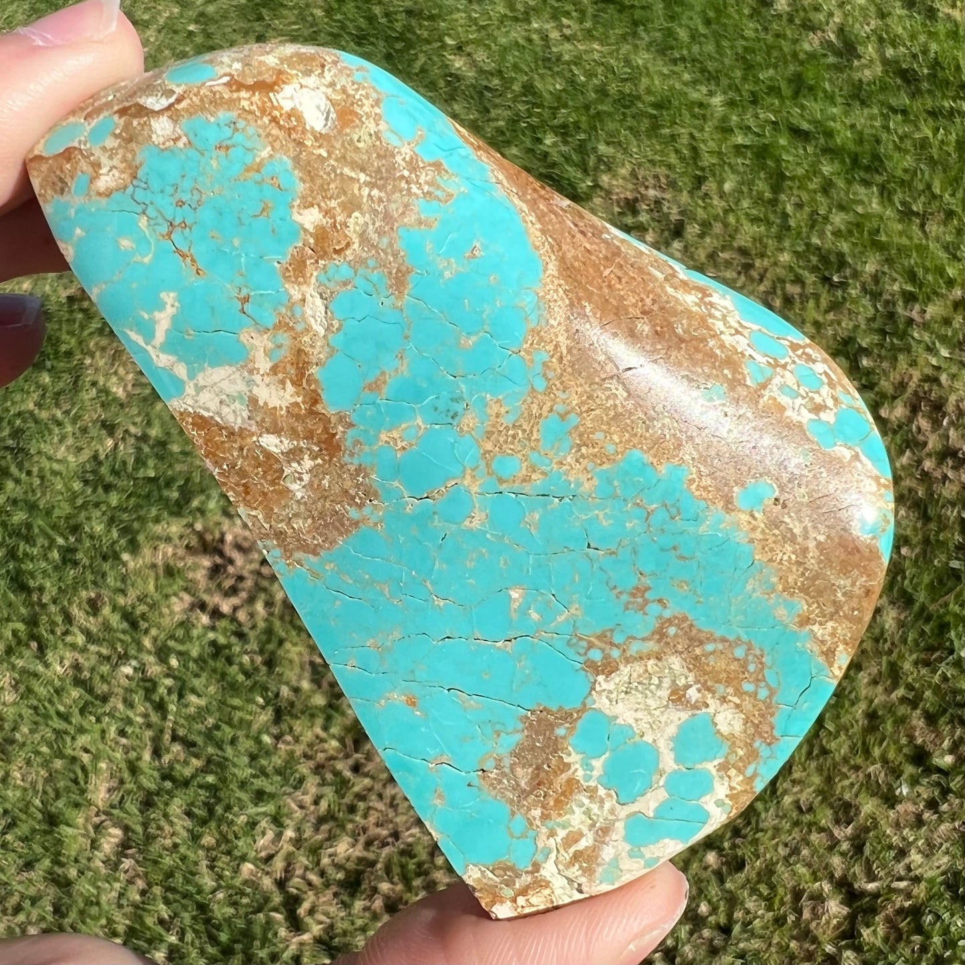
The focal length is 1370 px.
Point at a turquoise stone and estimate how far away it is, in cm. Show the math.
Location: (488, 457)
Edge pixels: (144, 79), (772, 775)
Span in the image = √((772 − 144)² + (775 − 79)²) = 937 px
True span ≈ 9.6 cm
Distance from the camera = focal length × true span / span in the image = 1370 × 9.6 / 937 = 14.0 cm
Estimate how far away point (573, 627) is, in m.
0.141
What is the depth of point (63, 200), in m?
0.138
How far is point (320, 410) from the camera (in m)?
0.139
